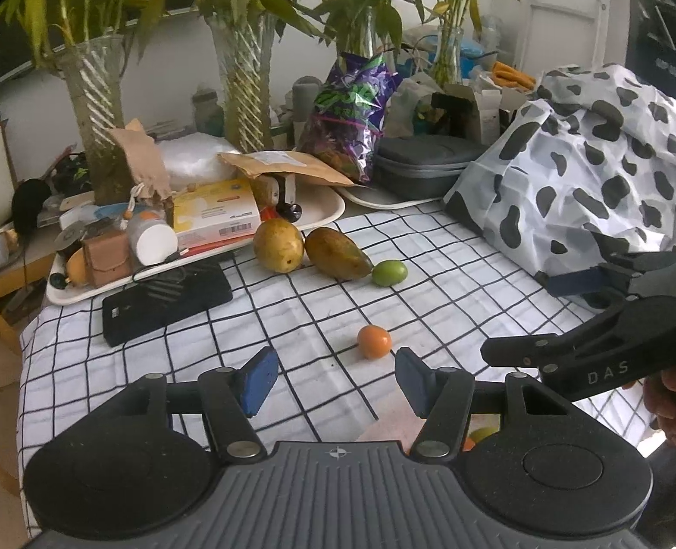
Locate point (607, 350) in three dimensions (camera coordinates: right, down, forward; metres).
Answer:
(0.118, 0.033, 0.100)

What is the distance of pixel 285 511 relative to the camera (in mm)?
41

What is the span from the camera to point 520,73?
628 mm

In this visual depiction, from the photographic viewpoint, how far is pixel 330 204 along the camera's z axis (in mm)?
443

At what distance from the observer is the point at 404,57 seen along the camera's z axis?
0.918 meters

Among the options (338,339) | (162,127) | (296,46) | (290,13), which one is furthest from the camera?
(296,46)

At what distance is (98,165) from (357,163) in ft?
1.304

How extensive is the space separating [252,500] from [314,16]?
1.837ft

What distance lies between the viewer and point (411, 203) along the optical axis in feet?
1.466

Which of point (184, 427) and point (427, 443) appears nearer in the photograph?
point (427, 443)

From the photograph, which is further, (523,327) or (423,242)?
(423,242)

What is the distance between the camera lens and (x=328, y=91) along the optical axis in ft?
1.478

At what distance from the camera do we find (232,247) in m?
0.349

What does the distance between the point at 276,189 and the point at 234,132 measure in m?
0.128

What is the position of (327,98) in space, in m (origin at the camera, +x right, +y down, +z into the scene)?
(-0.016, -0.271, 0.441)

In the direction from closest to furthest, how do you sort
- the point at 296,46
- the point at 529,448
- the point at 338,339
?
the point at 529,448
the point at 338,339
the point at 296,46

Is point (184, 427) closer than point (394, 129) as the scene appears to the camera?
Yes

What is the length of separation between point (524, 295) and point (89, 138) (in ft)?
2.042

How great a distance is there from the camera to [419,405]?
0.340 ft

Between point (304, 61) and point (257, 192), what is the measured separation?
67.5 cm

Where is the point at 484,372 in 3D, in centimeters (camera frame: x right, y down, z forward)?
(13.1, 8.7, 25.6)

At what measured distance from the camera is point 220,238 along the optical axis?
0.370 metres

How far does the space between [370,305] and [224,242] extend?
192 millimetres
